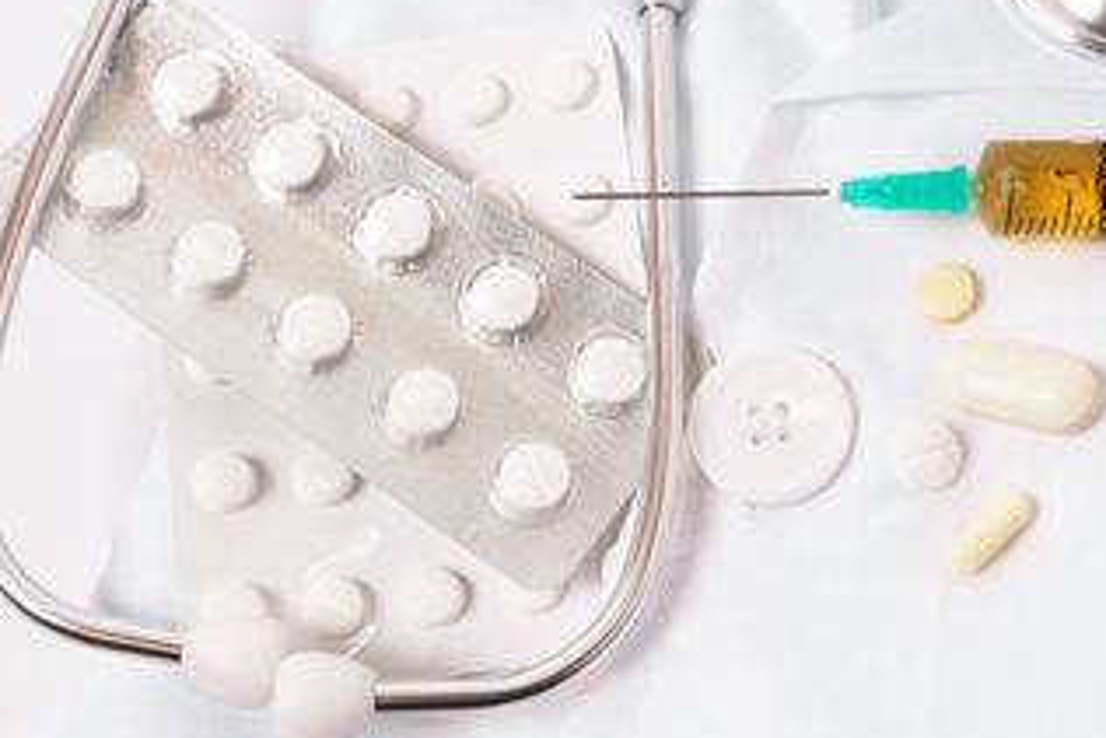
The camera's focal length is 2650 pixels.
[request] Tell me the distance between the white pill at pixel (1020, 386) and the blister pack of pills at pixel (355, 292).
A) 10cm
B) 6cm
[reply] A
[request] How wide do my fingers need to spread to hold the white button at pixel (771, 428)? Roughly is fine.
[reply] 2cm
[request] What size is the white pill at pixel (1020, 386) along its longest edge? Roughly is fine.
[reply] 2cm
